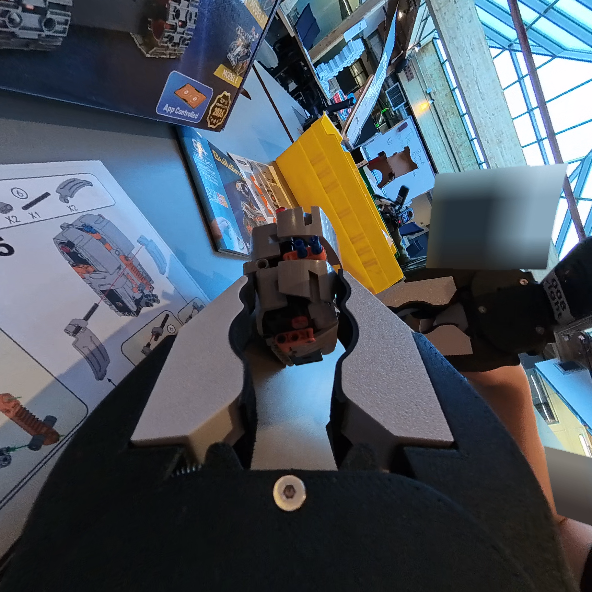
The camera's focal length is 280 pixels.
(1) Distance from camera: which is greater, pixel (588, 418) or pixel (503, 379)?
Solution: Pixel (588, 418) is more distant.
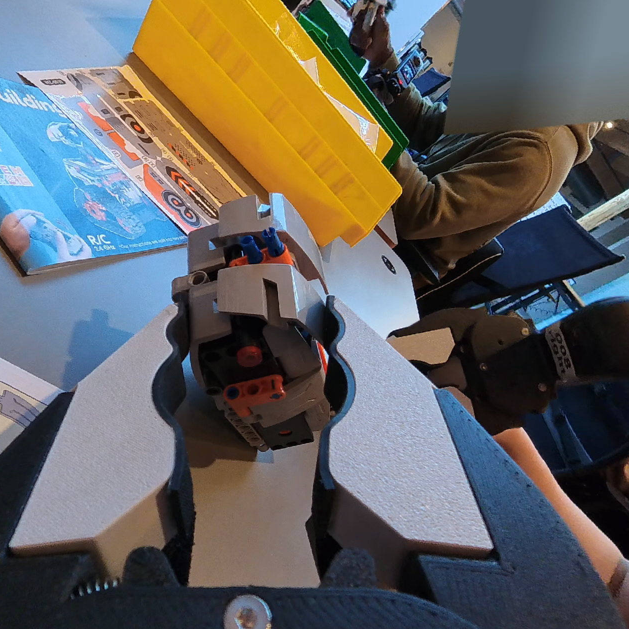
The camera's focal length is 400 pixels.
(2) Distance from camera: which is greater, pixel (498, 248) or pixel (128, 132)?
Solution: Pixel (498, 248) is more distant.
